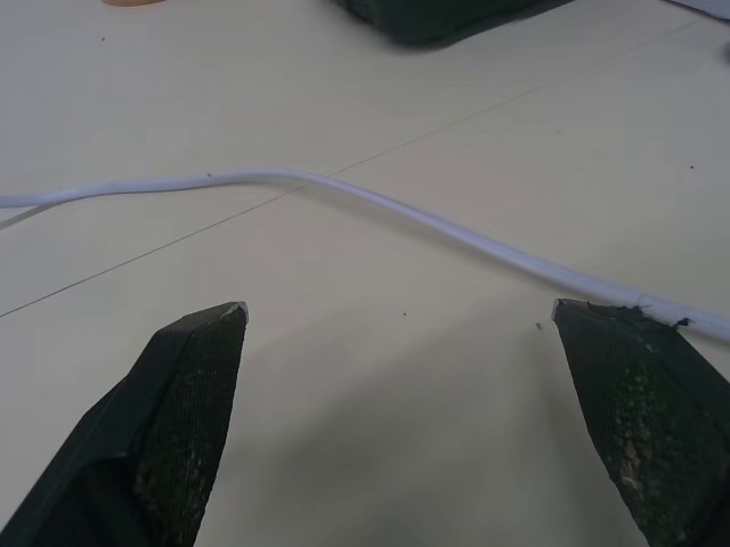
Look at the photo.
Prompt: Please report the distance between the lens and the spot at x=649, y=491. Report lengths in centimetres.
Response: 6.8

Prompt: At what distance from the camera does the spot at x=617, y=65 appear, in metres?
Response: 0.201

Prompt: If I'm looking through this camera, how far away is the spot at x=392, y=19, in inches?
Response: 8.5

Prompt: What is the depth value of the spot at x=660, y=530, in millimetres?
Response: 65

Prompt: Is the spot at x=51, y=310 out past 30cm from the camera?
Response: nope

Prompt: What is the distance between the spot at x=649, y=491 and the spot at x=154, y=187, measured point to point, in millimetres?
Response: 196

